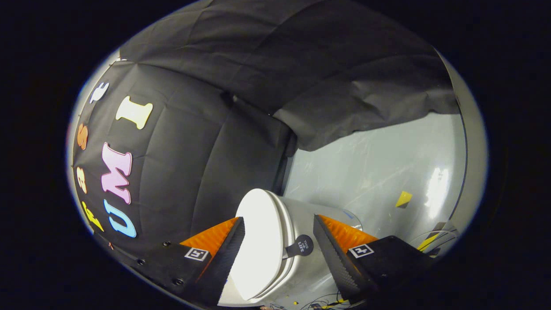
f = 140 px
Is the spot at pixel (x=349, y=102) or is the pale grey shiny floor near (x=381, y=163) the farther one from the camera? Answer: Probably the spot at pixel (x=349, y=102).
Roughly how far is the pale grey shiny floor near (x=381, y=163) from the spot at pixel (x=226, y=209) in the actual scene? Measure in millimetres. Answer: The distance is about 780 mm.
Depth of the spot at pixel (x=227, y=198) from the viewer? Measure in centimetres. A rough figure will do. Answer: Maybe 72 cm.
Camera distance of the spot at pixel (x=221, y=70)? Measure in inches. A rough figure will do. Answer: Estimated at 20 in.
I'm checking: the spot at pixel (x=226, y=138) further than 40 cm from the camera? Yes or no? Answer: yes
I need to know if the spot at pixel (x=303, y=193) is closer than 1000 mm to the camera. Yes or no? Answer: yes
